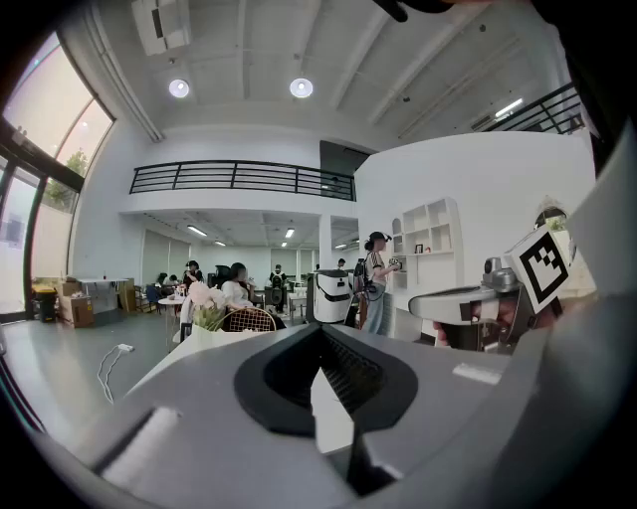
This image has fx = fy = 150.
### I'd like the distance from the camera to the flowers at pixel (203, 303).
0.35 m

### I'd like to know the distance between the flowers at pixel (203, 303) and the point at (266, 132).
4.79 m

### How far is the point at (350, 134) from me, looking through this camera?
3.98 m

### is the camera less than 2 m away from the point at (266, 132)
no

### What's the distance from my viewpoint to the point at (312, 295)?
2.57 m

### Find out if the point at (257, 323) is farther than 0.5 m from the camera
yes

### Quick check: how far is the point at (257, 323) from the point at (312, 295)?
1.39 m

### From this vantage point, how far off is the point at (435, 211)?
1.71 m

